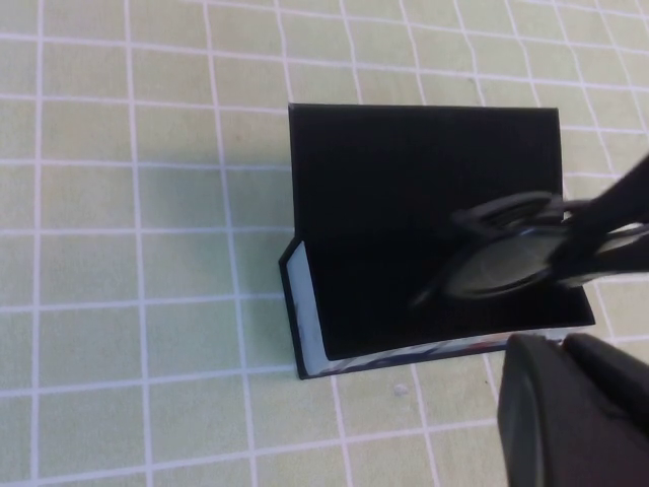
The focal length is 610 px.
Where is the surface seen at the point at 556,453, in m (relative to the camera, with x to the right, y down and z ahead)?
(0.027, 0.023, 0.070)

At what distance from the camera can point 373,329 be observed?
0.300 metres

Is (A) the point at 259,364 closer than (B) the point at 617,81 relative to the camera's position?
Yes

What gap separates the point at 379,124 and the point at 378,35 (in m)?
0.148

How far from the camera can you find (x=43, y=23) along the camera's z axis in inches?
14.18

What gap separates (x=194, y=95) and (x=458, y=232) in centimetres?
17.8

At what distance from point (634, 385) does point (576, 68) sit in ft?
1.498

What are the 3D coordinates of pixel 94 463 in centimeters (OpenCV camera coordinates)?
(-10.2, 9.5, 27.9)

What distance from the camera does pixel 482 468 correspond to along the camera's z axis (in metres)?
0.332

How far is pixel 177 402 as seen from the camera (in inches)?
11.79

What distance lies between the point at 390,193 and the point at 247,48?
0.153 m

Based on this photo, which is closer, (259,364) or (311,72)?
(259,364)

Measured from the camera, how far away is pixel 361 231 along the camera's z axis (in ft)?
1.029

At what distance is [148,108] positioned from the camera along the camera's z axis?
1.178 ft

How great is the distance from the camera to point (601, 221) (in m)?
0.246

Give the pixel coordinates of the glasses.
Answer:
[507, 259]

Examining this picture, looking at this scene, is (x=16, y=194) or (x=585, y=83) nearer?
(x=16, y=194)

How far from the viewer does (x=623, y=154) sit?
1.516 feet
